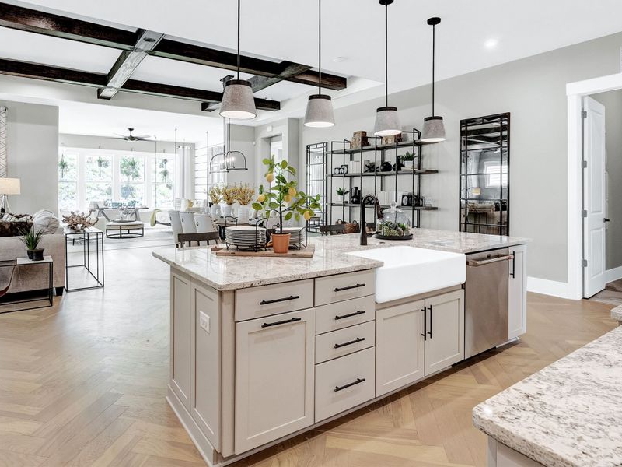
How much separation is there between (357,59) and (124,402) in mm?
4529

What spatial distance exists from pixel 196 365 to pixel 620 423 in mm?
1692

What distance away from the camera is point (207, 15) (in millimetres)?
3825

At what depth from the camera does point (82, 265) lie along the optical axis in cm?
619

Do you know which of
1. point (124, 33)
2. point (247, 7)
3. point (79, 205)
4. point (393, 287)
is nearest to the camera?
point (393, 287)

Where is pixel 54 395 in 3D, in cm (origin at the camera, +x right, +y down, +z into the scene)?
(-155, 98, 237)

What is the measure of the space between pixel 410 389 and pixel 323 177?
19.0ft

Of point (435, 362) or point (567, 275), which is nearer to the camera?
point (435, 362)

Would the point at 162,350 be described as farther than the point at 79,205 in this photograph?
No

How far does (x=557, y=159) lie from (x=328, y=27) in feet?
9.92

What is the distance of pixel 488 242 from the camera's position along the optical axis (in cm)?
325

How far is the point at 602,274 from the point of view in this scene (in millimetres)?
5404

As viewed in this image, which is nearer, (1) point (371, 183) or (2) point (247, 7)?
(2) point (247, 7)

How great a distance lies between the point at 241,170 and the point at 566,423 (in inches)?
383

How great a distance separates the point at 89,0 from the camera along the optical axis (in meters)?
3.40

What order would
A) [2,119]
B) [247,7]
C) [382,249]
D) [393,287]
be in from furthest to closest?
[2,119], [247,7], [382,249], [393,287]

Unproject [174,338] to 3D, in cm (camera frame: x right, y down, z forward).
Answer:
(-77, 59, 226)

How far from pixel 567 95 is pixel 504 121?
70 centimetres

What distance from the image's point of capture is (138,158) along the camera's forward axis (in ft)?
42.7

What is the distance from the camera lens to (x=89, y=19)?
440 cm

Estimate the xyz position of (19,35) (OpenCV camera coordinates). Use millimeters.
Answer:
(-3665, -2487, 4905)

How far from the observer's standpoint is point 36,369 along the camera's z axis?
2.70 meters

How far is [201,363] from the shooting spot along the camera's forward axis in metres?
1.90
